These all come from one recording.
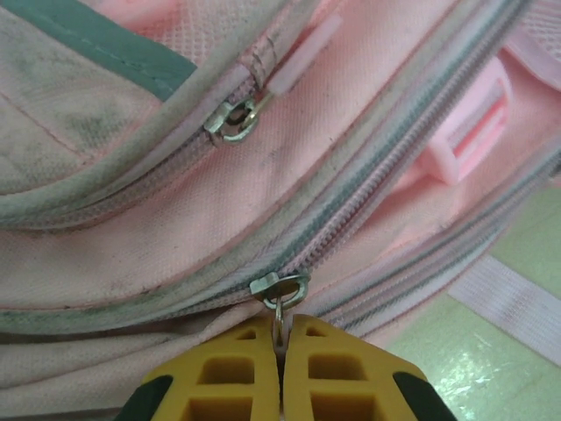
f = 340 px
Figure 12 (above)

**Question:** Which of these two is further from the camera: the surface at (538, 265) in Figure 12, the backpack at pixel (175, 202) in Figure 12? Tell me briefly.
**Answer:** The surface at (538, 265) in Figure 12 is farther.

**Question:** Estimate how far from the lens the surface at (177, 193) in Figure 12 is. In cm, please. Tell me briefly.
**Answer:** Approximately 8 centimetres.

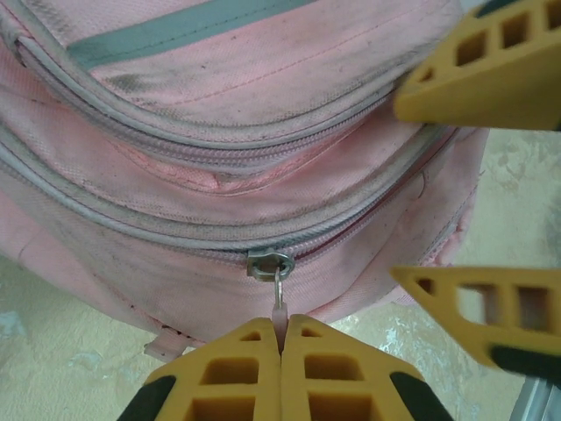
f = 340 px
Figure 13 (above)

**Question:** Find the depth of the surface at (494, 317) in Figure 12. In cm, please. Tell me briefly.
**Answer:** About 15 centimetres.

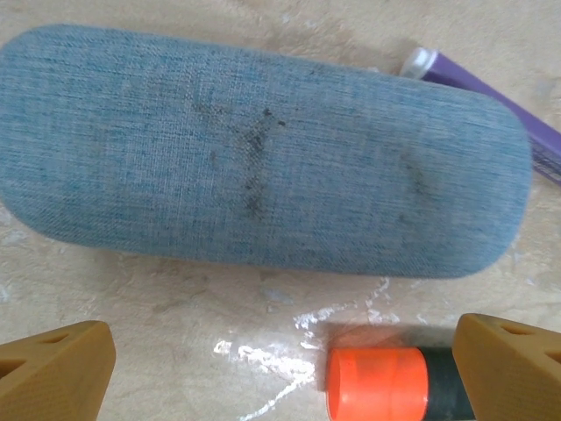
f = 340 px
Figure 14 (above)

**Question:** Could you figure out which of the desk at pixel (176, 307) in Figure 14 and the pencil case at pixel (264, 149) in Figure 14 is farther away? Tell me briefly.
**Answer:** The desk is deeper.

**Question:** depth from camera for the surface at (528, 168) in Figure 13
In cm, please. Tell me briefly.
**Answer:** Looks like 35 centimetres.

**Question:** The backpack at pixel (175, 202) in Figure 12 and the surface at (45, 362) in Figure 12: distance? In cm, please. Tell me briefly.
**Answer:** About 5 centimetres.

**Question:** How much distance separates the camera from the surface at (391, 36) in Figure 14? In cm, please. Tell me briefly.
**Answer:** About 13 centimetres from the camera.

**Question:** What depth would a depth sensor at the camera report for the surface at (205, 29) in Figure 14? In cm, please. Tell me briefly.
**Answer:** The depth is 12 centimetres.

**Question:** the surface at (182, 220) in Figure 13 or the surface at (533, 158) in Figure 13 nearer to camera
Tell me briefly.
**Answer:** The surface at (182, 220) in Figure 13 is closer to the camera.

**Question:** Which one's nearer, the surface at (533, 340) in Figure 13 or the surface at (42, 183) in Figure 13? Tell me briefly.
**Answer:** The surface at (533, 340) in Figure 13 is the nearer one.

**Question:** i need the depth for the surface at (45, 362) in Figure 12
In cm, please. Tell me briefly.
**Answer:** Around 8 centimetres.

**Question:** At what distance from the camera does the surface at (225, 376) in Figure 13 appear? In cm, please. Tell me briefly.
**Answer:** Roughly 7 centimetres from the viewpoint.

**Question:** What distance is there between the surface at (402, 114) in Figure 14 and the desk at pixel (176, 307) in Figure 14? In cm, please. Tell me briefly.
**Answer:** Around 10 centimetres, point to point.

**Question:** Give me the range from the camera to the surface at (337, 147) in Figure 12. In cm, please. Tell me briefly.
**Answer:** Around 8 centimetres.

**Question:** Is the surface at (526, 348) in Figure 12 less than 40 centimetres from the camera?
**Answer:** Yes

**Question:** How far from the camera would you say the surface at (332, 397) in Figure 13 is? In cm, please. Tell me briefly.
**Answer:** 6 centimetres from the camera.

